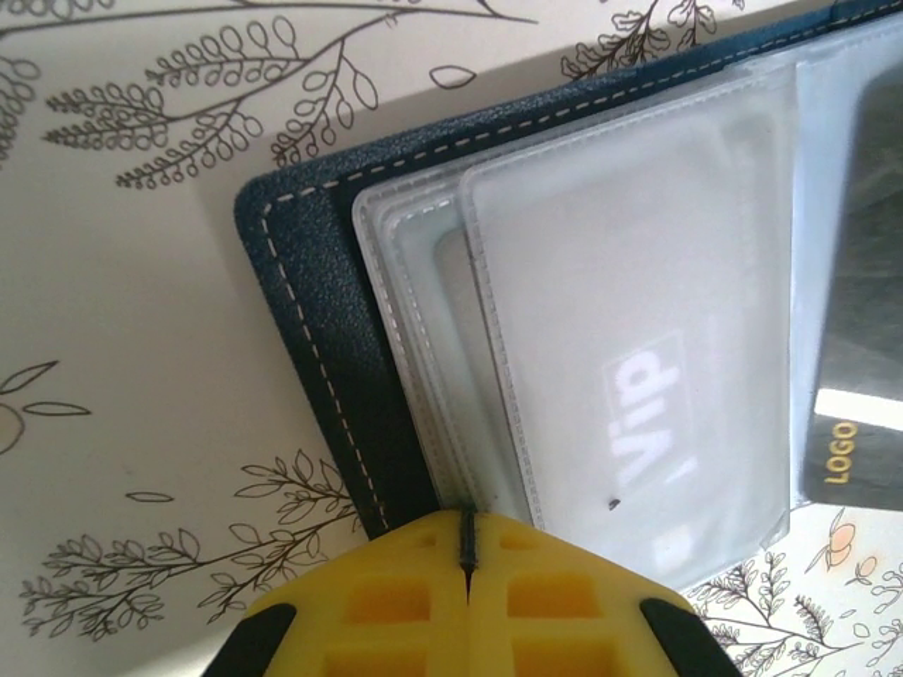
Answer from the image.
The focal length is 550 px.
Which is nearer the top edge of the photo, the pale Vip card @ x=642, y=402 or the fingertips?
The pale Vip card @ x=642, y=402.
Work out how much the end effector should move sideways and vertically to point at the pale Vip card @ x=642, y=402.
Right by 29 millimeters, up by 22 millimeters.
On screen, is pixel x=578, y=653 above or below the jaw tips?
Below.
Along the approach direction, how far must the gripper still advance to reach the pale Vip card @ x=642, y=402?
Around 9 millimeters.
